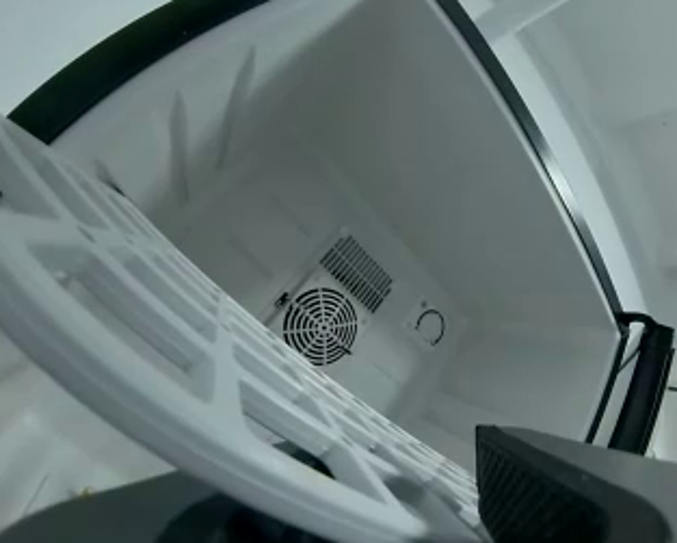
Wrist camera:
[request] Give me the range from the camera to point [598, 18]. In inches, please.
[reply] about 40.7 in
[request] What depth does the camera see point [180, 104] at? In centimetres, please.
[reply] about 12.8 cm
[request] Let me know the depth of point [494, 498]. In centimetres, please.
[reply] about 7.6 cm
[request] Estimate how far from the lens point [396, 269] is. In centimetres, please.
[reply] about 38.3 cm
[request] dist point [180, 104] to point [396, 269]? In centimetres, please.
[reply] about 29.8 cm
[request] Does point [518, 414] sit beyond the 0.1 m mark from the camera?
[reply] yep
